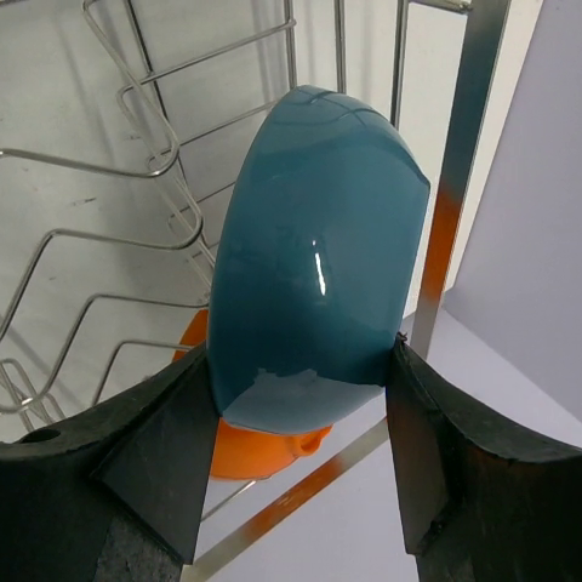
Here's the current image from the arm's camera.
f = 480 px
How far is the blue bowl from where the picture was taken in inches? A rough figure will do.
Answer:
roughly 4 inches
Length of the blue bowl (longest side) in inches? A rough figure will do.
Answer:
roughly 4 inches
